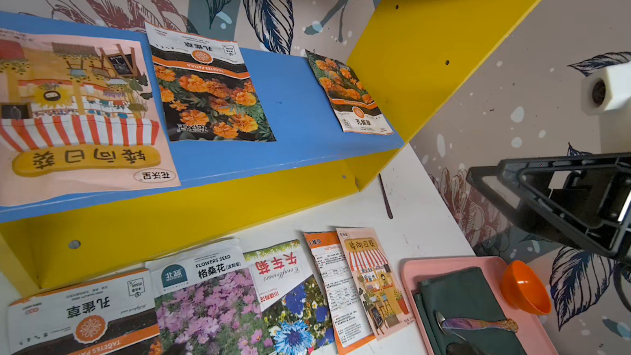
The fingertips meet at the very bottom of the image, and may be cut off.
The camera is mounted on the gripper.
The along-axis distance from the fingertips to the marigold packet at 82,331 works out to 11.9 centimetres.
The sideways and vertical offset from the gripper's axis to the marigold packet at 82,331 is 23.1 centimetres left and 13.8 centimetres down.
